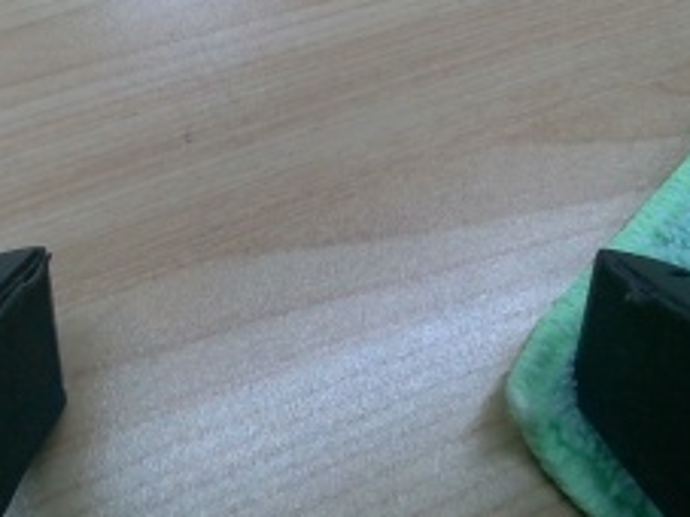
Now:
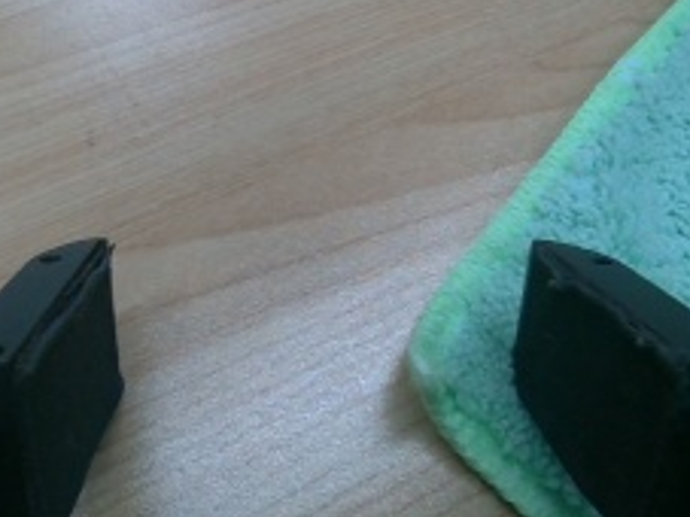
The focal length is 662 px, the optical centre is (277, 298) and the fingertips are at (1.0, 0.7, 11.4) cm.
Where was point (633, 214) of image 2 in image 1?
out of view
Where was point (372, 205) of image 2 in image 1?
[482, 225]
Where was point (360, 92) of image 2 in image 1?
[470, 104]
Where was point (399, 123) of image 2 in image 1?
[510, 139]
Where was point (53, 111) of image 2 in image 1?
[149, 101]
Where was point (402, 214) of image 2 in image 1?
[515, 237]
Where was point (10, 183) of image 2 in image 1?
[104, 176]
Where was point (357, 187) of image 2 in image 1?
[466, 204]
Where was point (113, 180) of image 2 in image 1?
[212, 180]
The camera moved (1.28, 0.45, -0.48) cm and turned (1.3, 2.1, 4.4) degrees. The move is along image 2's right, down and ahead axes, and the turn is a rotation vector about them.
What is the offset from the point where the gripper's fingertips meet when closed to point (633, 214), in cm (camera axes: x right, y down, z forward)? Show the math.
Match in image 1: out of view, so can't triangulate
Depth by eye ≈ 10.8 cm
Right of the camera = (x - centre x) * depth / focal length = (633 - 277) * 10.8 / 662 = 5.8 cm
Down from the camera = (y - centre y) * depth / focal length = (214 - 298) * 10.8 / 662 = -1.4 cm
From the fingertips = (right, down, depth) - fingertips = (5.8, -1.4, 10.8) - (1.0, 0.7, 11.4) = (4.8, -2.1, -0.6) cm
Between the fingers? no
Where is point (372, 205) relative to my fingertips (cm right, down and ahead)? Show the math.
Match in image 1: (482, 225)
Lens distortion: small
With the camera's turn undone = (482, 225) rotated by (-1.3, -2.1, -4.4) degrees = (450, 226)
Parallax in x = 450 - 372 = 78 px
Pixels from centre = 450 - 277 = 173 px
Depth = (focal length * move right - pixels from centre * move ahead) / parallax = (662 * 1.28 - 173 * (-0.48)) / 78 = (847.36 - (-83.04)) / 78 = 930.4 / 78 = 11.9 cm
Right of the camera = (x - centre x) * depth / focal length = (372 - 277) * 11.9 / 662 = 1.7 cm
Down from the camera = (y - centre y) * depth / focal length = (205 - 298) * 11.9 / 662 = -1.7 cm
From the fingertips = (right, down, depth) - fingertips = (1.7, -1.7, 11.9) - (1.0, 0.7, 11.4) = (0.7, -2.4, 0.5) cm
Between the fingers? no
